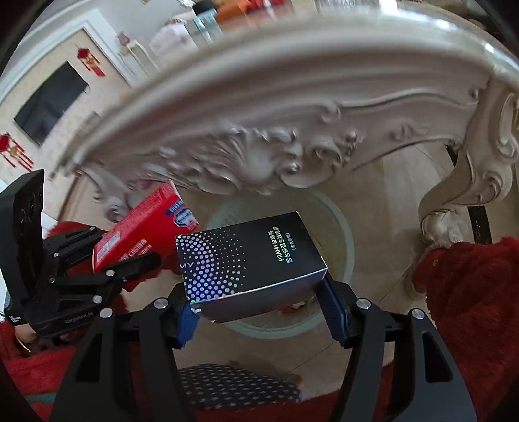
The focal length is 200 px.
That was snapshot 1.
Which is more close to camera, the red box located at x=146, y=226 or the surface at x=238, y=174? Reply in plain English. It's the red box located at x=146, y=226.
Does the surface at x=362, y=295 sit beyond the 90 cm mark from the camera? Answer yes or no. No.
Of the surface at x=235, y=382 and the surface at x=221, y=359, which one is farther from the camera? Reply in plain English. It would be the surface at x=221, y=359.
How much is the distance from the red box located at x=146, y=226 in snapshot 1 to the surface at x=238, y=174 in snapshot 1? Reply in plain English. About 13.6 cm apart.
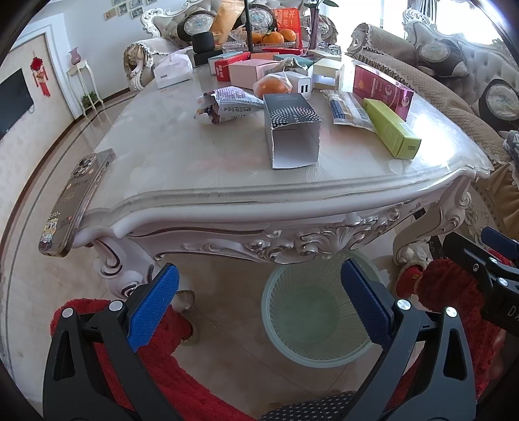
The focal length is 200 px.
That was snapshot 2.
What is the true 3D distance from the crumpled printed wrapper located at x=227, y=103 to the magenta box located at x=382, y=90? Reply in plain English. Around 22.5 cm, point to point.
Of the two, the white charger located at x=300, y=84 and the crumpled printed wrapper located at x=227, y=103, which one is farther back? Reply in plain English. Looks like the white charger.
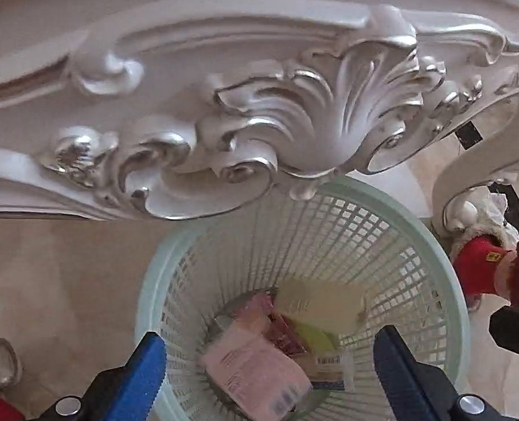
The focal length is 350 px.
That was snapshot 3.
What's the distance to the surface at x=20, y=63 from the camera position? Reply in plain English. The depth is 8.1 cm.
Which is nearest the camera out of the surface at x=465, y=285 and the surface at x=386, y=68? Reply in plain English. The surface at x=386, y=68 is nearer the lens.
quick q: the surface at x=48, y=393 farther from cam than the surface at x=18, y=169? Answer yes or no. Yes.
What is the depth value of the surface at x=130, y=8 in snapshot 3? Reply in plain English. Maybe 8.1 cm.
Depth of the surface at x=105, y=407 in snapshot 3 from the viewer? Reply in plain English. About 7.1 cm from the camera.
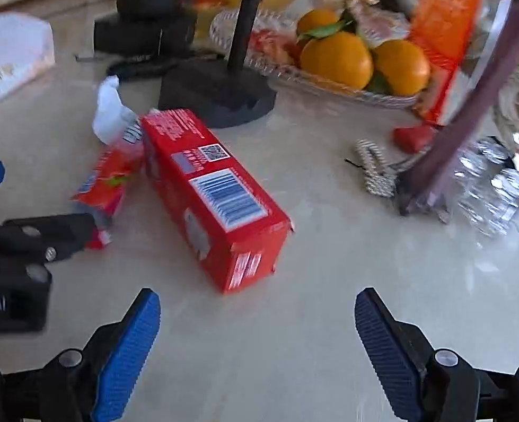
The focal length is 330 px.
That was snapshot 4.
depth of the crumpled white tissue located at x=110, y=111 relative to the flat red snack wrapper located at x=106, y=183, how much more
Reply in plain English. 4.8 cm behind.
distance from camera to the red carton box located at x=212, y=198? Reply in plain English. Close to 14.7 cm.
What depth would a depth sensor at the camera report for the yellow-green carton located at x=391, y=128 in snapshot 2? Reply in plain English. 16.3 cm or so.
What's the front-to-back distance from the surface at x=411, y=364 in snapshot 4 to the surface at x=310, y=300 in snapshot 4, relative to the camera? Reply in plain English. The surface at x=310, y=300 in snapshot 4 sits 10.5 cm further back.
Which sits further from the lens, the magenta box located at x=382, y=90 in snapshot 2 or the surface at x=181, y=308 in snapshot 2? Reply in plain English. I think the surface at x=181, y=308 in snapshot 2.
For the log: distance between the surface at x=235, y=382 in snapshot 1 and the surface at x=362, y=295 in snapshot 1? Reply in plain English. I get 33.5 cm.
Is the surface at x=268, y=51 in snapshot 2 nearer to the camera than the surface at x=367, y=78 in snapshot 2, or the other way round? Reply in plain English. The surface at x=367, y=78 in snapshot 2.
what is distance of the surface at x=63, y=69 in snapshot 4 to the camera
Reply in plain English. 29.1 cm, roughly.
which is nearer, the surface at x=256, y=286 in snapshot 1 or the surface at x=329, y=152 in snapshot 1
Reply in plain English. The nearer one is the surface at x=256, y=286 in snapshot 1.
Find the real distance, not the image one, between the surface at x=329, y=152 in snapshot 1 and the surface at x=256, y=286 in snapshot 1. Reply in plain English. ~16.7 cm
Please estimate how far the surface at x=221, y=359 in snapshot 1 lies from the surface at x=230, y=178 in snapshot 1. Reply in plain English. I'd say 48.4 cm.
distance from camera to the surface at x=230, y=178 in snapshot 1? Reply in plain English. Somewhere near 25.2 cm.
